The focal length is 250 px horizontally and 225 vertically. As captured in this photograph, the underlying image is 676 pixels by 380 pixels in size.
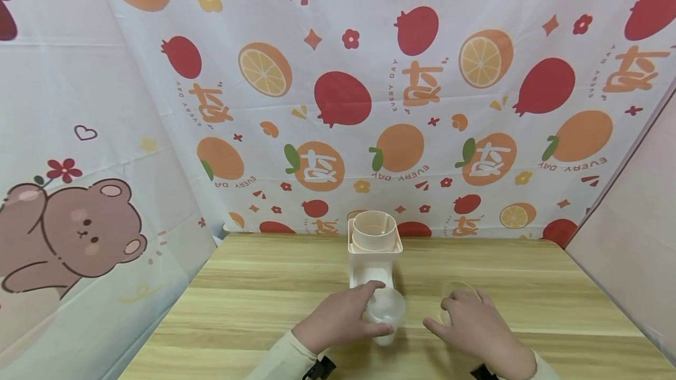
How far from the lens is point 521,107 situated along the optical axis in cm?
51.1

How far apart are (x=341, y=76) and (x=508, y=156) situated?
0.452 m

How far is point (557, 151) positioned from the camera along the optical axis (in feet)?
1.892

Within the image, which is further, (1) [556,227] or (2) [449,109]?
(1) [556,227]

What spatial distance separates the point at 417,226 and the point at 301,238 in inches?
13.85

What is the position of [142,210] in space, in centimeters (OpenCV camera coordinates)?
(-39.7, 4.7, 53.6)

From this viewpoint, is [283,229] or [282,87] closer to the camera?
[282,87]

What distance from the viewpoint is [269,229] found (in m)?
0.796

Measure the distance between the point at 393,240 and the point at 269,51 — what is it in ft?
1.517

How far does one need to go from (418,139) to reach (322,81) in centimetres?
24.6

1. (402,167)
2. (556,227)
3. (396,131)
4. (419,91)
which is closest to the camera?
(419,91)

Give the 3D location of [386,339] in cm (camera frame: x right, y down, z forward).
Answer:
(9.7, 33.2, 49.6)

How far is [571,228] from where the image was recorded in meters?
0.663

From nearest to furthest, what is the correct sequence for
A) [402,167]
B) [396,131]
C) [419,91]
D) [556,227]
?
[419,91], [396,131], [402,167], [556,227]

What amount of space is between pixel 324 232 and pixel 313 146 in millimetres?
322

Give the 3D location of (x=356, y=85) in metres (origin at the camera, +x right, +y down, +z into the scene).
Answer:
(0.037, -0.224, 0.481)

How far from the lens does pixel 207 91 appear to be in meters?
0.523

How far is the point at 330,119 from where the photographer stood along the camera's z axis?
536 millimetres

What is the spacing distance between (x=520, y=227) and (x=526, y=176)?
0.646ft

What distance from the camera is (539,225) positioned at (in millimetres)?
703

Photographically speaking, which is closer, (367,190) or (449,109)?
(449,109)

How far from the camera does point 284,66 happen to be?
48.0 centimetres

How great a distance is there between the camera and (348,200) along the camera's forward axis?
0.682 m
